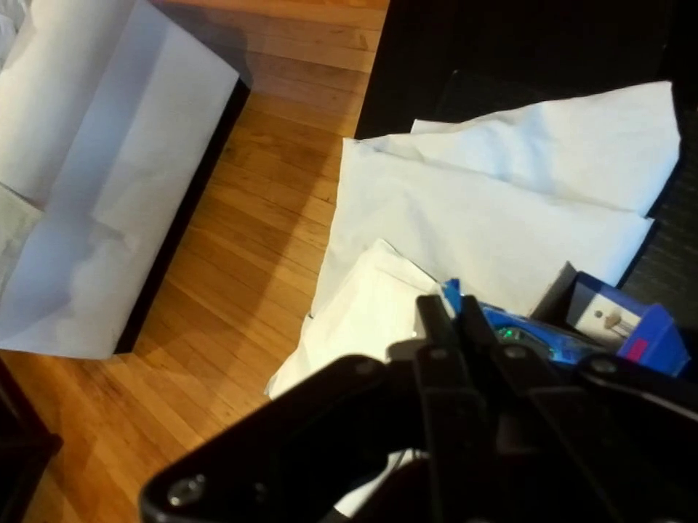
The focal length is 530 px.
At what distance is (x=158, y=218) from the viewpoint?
1.735 m

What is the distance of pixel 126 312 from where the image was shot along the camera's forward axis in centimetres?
177.9

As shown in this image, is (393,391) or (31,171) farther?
(31,171)

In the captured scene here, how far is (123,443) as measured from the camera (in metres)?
1.754

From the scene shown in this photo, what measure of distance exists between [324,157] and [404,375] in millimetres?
1470

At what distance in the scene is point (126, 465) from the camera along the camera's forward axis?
171.7 cm

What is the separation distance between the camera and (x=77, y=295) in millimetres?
1606

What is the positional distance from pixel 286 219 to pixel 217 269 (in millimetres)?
300

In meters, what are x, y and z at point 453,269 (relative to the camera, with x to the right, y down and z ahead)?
(0.075, 0.006, 0.384)

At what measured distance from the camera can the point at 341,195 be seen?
459 mm

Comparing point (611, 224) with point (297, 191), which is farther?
point (297, 191)

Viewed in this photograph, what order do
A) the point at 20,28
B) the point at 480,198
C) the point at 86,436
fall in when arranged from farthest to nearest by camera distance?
the point at 86,436
the point at 20,28
the point at 480,198

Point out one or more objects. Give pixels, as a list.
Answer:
- candy bar (543, 338)

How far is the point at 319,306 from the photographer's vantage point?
44.9 cm

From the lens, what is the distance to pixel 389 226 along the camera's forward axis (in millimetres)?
422

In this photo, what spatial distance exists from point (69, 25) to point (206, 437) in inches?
44.97

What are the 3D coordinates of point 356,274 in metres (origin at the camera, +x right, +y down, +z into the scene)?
(0.006, 0.011, 0.424)

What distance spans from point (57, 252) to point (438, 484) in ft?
5.413
